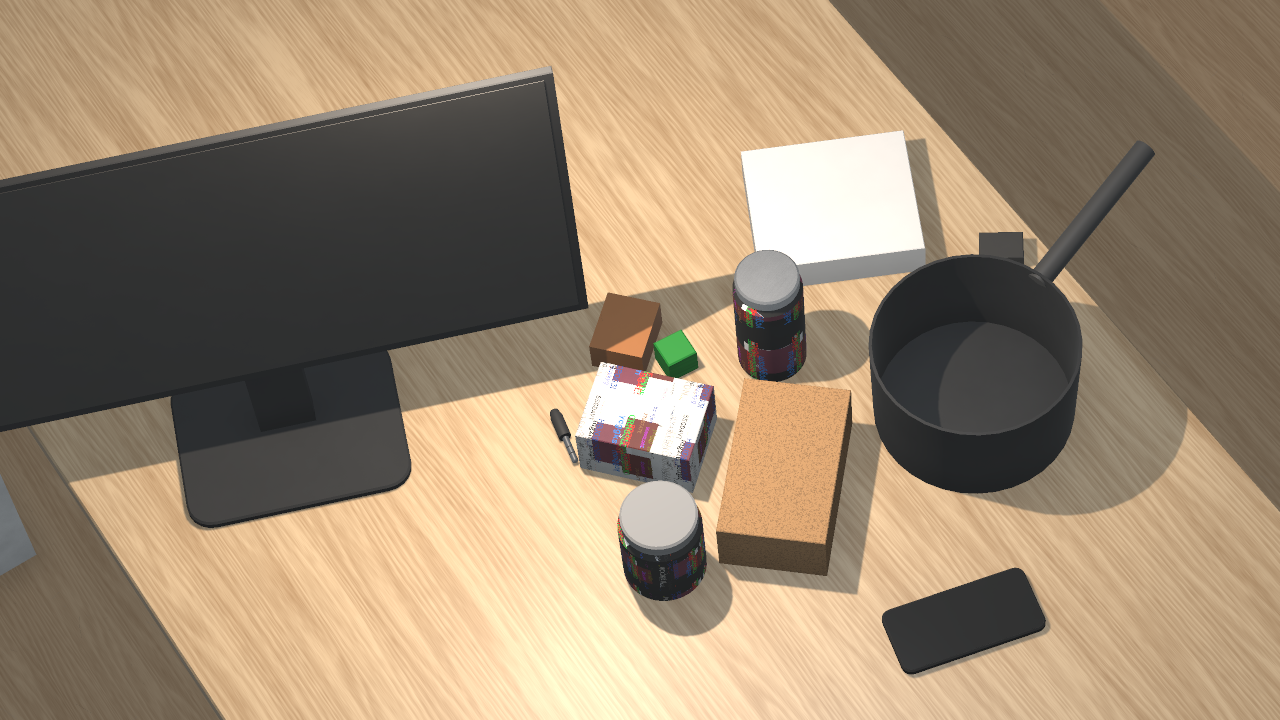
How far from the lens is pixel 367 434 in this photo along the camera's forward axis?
3.442 m

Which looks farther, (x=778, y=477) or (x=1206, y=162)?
(x=1206, y=162)

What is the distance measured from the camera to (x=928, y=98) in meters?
4.738

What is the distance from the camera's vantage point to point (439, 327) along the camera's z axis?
131.61 inches

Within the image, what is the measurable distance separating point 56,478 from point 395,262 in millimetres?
1405

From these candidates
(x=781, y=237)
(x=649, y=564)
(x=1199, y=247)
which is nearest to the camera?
(x=649, y=564)

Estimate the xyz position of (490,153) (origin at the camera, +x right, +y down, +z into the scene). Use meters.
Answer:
(-0.132, -0.182, 3.126)

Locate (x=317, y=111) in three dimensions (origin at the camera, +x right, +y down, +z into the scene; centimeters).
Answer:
(-33.3, -25.7, 366.2)

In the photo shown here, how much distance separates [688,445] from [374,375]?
0.338m

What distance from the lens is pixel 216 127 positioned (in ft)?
12.008

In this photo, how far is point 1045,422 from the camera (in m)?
3.296

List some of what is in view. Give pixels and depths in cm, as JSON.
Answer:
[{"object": "monitor", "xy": [286, 282], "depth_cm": 322.9}, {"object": "cube", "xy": [675, 355], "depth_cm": 344.0}]

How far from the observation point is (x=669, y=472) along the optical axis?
11.063 feet

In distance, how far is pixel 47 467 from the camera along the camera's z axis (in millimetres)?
4531

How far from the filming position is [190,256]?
316.5cm

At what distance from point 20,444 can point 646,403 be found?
1424 millimetres

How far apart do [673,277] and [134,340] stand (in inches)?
22.37

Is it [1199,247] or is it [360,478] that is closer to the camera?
[360,478]
